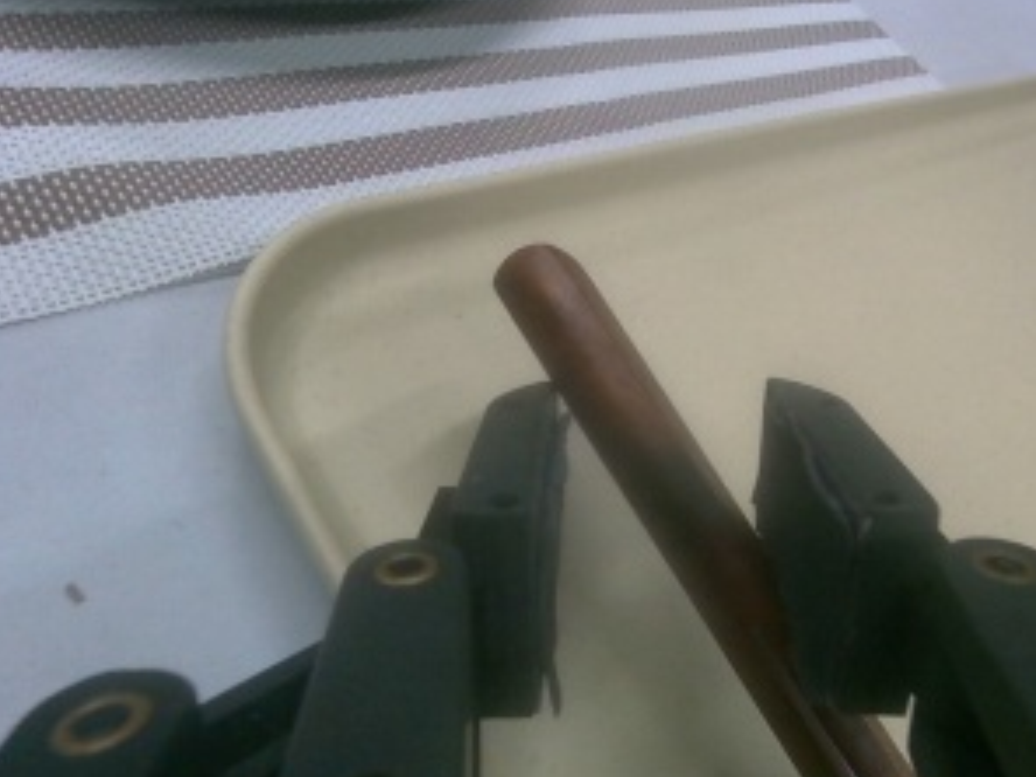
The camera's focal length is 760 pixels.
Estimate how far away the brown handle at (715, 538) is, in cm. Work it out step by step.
Real size: about 1.1 cm
Endpoints: (668, 569), (744, 519)
Apparent size = sqrt((744 - 668)^2 + (569 - 519)^2) = 91 px
Depth = focal length * real size / apparent size = 760 * 1.1 / 91 = 9.2 cm
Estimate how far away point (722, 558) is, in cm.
8.8
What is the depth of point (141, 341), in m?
0.117
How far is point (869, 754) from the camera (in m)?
0.085
